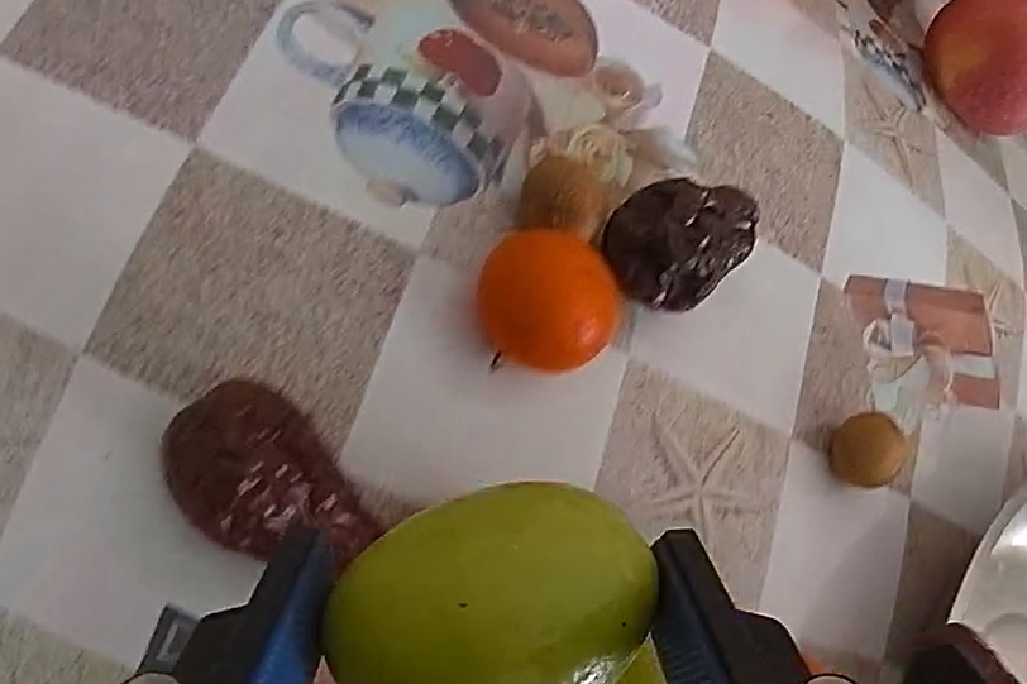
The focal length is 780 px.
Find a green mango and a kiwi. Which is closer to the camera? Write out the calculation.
Green mango: pixel (493, 632), depth ≈ 9.1 cm
Kiwi: pixel (560, 191), depth ≈ 20.0 cm
Compare the depths: 9.1 < 20.0
Closer: green mango
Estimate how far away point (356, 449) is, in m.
0.179
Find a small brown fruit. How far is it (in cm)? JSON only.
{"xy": [868, 446], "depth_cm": 22.0}
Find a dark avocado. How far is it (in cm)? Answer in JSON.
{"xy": [266, 479], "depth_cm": 14.3}
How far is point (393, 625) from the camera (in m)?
0.092
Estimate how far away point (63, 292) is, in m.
0.162
